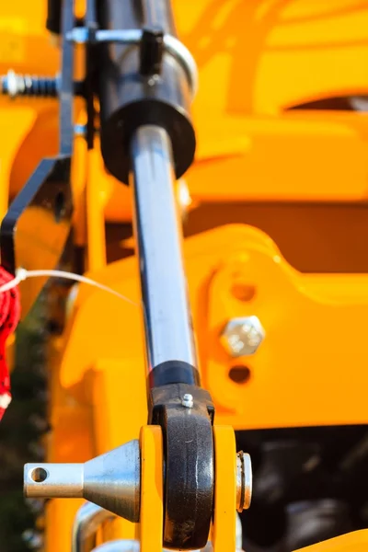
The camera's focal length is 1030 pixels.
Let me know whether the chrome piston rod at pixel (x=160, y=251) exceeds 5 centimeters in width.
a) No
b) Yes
a
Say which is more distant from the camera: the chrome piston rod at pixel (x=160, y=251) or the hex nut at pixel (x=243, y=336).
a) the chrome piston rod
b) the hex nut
b
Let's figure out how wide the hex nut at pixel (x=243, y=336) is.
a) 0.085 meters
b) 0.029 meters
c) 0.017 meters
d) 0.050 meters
b
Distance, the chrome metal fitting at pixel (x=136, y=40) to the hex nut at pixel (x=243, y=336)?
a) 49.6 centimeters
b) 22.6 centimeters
b
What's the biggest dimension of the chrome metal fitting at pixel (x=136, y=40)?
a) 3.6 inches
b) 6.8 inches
a
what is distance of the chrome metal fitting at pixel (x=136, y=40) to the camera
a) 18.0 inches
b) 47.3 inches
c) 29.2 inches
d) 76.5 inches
c
